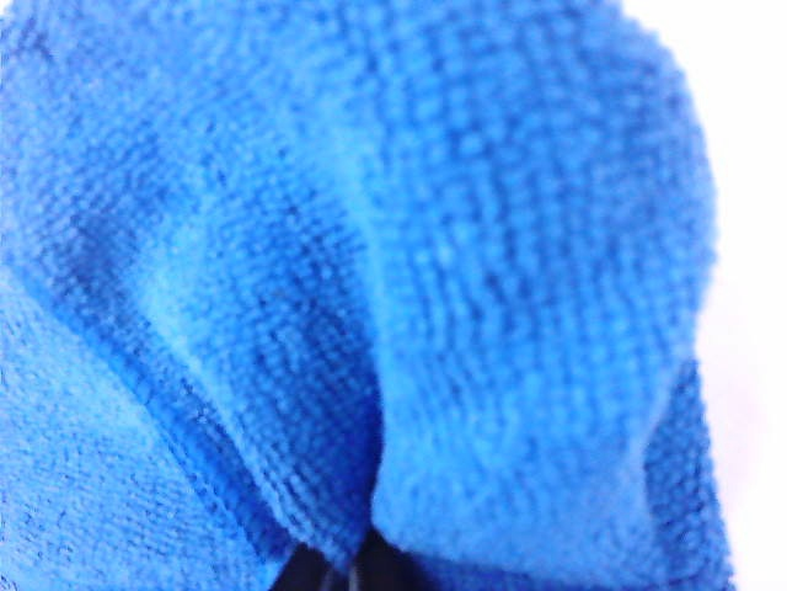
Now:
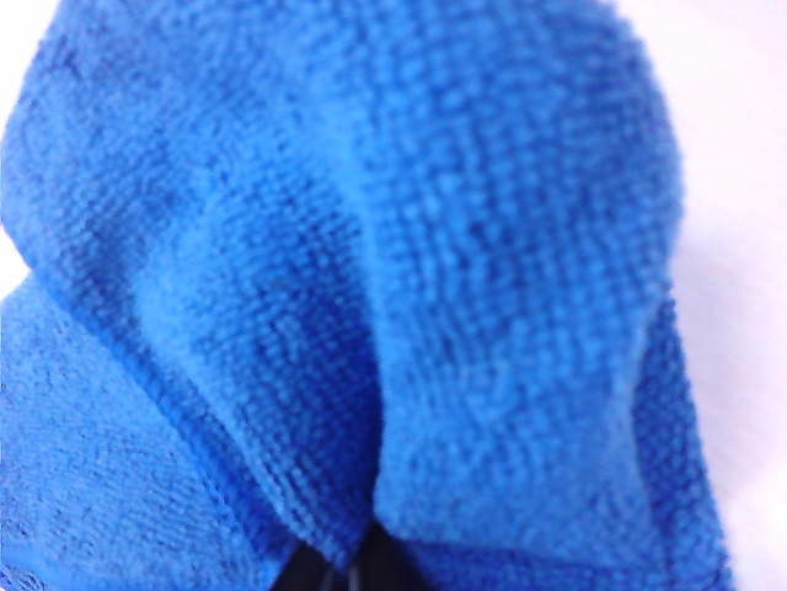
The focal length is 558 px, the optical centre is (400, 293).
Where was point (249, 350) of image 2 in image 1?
moved
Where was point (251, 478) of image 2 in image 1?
moved
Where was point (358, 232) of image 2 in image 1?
moved
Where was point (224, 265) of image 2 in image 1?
moved
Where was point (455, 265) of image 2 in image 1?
moved
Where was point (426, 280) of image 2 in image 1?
moved
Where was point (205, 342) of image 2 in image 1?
moved
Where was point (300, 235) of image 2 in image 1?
moved
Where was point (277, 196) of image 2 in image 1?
moved
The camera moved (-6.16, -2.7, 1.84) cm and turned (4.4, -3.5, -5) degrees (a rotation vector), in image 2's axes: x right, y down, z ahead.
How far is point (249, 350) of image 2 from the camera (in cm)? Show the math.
Match in image 1: it moved, so can't triangulate
Depth by eye ≈ 8.2 cm
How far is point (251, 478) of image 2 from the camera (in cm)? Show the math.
Match in image 1: it moved, so can't triangulate
Depth by eye ≈ 9.0 cm
